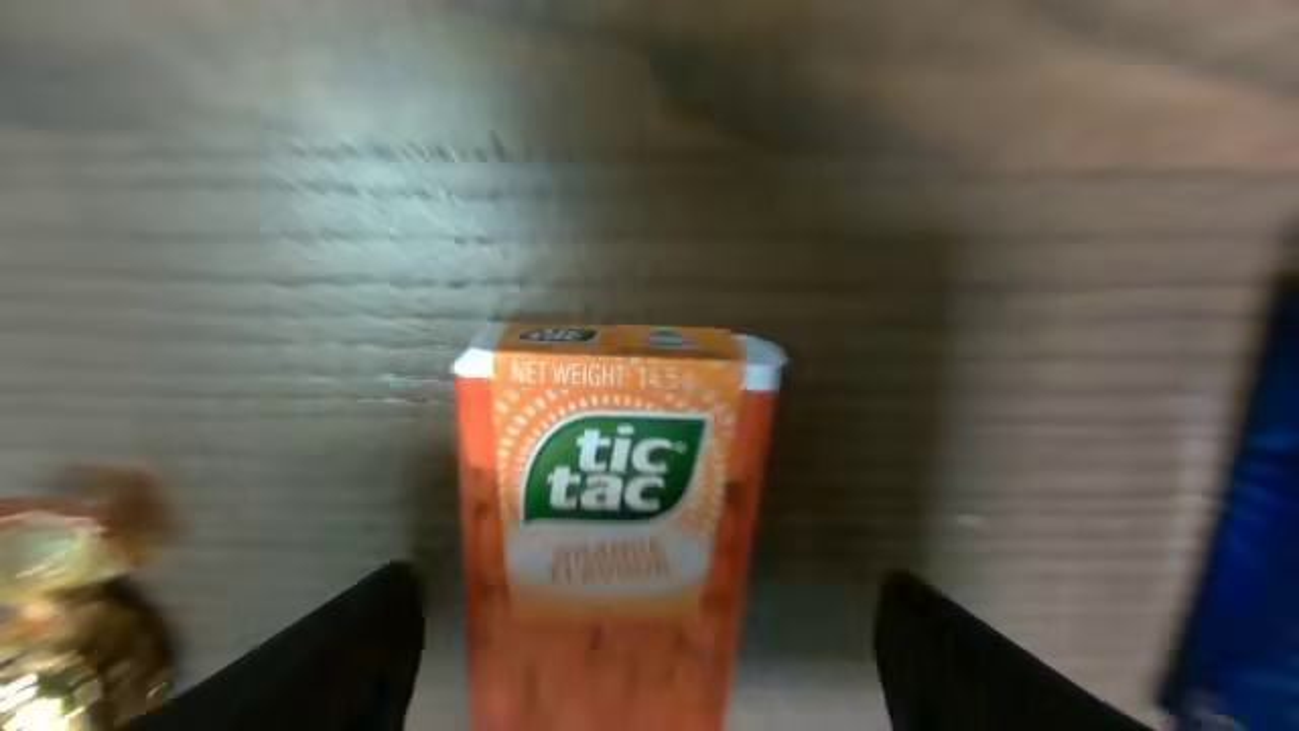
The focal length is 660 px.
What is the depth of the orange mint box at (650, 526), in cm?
7.9
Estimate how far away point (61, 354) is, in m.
0.089
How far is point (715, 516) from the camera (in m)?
0.079
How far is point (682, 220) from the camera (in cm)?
9.0
